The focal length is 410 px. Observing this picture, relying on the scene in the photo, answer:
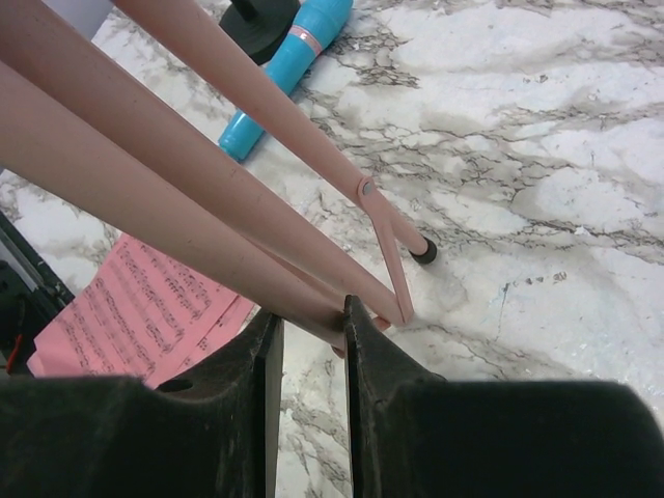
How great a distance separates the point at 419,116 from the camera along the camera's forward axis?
364 millimetres

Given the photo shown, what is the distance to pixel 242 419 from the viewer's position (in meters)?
0.067

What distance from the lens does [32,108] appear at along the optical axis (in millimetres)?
71

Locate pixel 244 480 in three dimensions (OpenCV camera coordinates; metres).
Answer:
(-0.016, 0.041, 0.072)

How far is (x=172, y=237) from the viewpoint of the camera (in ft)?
0.314

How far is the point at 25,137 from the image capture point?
7.1 centimetres

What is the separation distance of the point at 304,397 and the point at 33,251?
17.41 inches

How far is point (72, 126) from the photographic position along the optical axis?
7.6cm

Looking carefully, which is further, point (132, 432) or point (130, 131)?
point (130, 131)

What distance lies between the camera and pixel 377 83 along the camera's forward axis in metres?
0.393

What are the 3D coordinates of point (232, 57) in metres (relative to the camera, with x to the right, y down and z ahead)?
(-0.030, -0.058, 0.120)

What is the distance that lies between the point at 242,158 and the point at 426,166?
19.2cm

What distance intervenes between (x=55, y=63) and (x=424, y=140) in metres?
0.312

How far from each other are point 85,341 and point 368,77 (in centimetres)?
41.0

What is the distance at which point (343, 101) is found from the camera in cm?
40.2

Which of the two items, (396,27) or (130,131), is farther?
(396,27)
